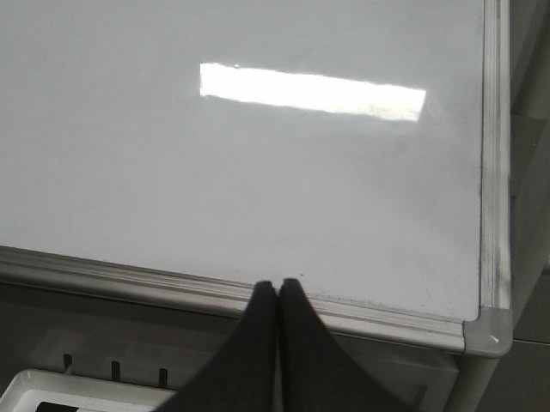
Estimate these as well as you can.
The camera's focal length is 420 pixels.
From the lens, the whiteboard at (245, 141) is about 11.7 inches away.
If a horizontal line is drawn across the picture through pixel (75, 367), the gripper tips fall above it.
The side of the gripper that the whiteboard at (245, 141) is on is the left.
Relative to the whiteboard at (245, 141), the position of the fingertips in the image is lower.
